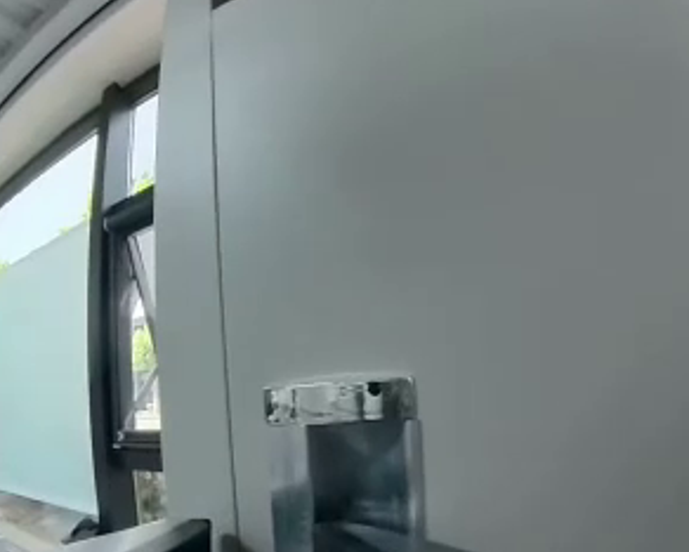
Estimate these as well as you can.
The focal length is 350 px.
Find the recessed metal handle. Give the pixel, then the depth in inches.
(348, 449), 4 inches
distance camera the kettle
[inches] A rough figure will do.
Can't see any kettle.
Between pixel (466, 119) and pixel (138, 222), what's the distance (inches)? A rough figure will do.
50
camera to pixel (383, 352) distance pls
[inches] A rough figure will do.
4
